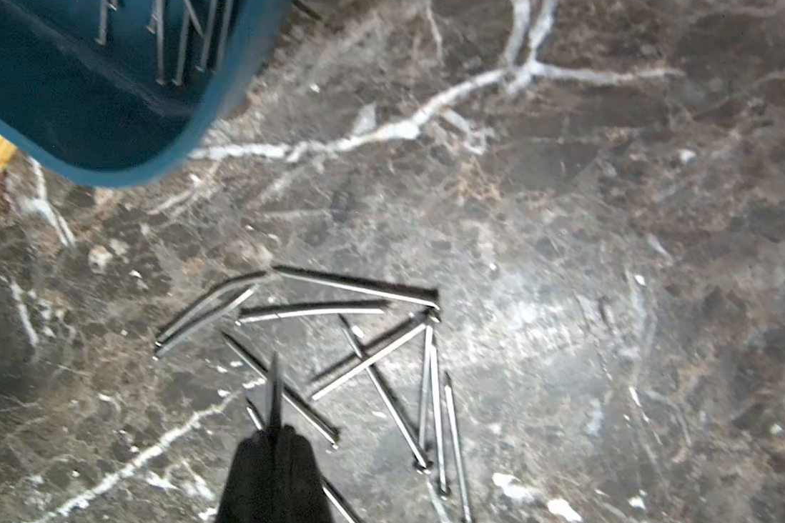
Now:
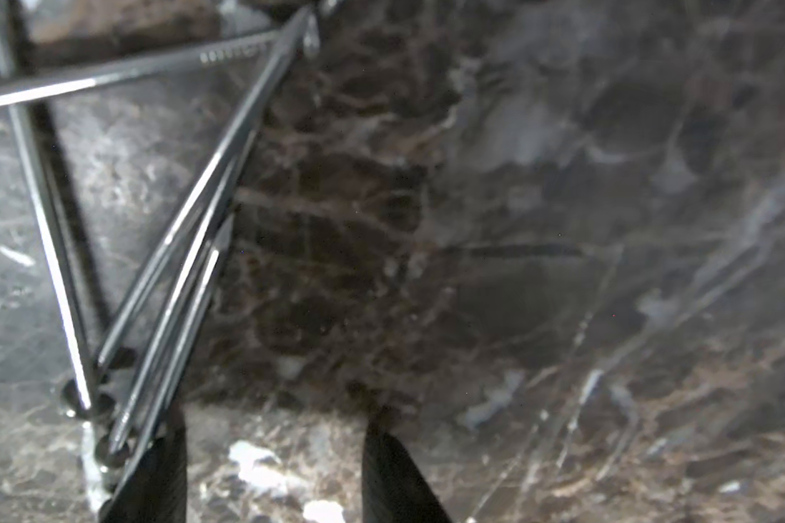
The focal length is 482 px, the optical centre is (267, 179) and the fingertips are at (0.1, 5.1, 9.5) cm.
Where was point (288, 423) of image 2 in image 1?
[511, 457]
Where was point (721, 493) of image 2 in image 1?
[775, 434]
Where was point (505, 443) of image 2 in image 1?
[620, 438]
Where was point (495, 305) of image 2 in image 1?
[560, 375]
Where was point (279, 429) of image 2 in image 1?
[508, 461]
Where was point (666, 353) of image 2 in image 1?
[656, 369]
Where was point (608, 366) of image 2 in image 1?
[634, 383]
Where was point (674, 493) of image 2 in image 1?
[745, 442]
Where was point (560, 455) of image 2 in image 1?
[655, 437]
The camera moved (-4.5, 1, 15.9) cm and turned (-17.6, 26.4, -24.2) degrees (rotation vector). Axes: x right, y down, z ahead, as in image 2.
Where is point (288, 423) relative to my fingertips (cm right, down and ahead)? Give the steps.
Match in image 1: (511, 457)
Lens distortion: small, but non-square pixels can throw off triangulation
Depth by eye: about 9.3 cm
Right of the camera: about 0.4 cm
Down from the camera: about 4.4 cm
Offset = (right, down, depth) - fingertips = (0.4, 4.4, 9.3) - (0.1, 5.1, 9.5) = (0.3, -0.7, -0.2) cm
Between the fingers? yes
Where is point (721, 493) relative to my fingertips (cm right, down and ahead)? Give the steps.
Match in image 1: (775, 434)
Lens distortion: small
Without the rotation = (775, 434) rotated by (17.6, -26.4, 24.2) degrees = (350, 318)
Parallax in x = 350 - 721 = -371 px
Pixels from centre = 350 - 267 = 83 px
Depth = (focal length * move right - pixels from centre * move ahead) / parallax = (482 * (-4.5) - 83 * 15.9) / (-371) = (-2169 - 1319.7) / (-371) = -3488.7 / (-371) = 9.4 cm
Right of the camera: about 8.9 cm
Down from the camera: about 5.7 cm
Offset = (right, down, depth) - fingertips = (8.9, 5.7, 9.4) - (0.1, 5.1, 9.5) = (8.8, 0.6, -0.1) cm
Between the fingers? no
